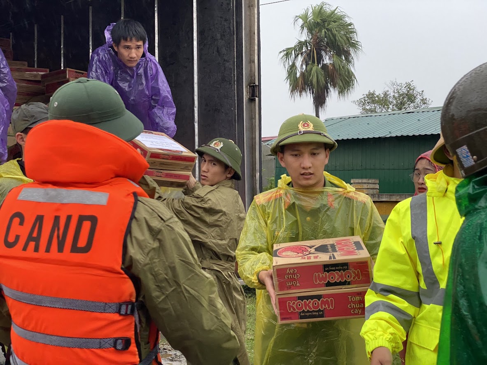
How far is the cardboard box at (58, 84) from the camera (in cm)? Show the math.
Endpoints: (45, 86), (76, 79)
True span ≈ 42.0 cm
Span in pixels = √((76 - 45)² + (86 - 79)²) = 32 px
Focal length ≈ 530 px
Depth = focal length · true span / span in pixels = 530 · 42.0 / 32 = 695.6 cm
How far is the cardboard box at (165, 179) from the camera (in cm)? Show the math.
Endpoints: (144, 174), (190, 177)
True span ≈ 34.8 cm
Span in pixels = √((190 - 144)² + (177 - 174)²) = 46 px
Depth = focal length · true span / span in pixels = 530 · 34.8 / 46 = 401.0 cm
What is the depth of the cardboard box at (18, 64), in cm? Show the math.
Endpoints: (8, 63), (27, 64)
True span ≈ 28.2 cm
Span in pixels = √((27 - 8)² + (64 - 63)²) = 19 px
Depth = focal length · true span / span in pixels = 530 · 28.2 / 19 = 786.6 cm
